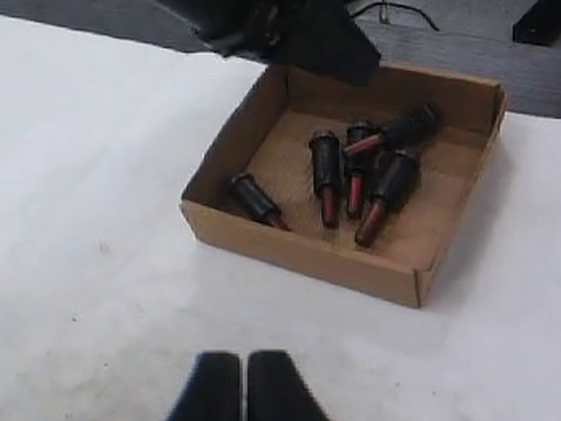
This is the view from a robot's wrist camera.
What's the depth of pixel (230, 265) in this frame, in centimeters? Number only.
49.5

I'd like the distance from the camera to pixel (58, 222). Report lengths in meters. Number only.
0.543

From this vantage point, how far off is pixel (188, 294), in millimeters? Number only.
486

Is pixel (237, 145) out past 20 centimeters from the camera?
Yes

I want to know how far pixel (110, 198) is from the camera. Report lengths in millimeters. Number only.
549

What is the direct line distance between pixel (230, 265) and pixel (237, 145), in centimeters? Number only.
8.8

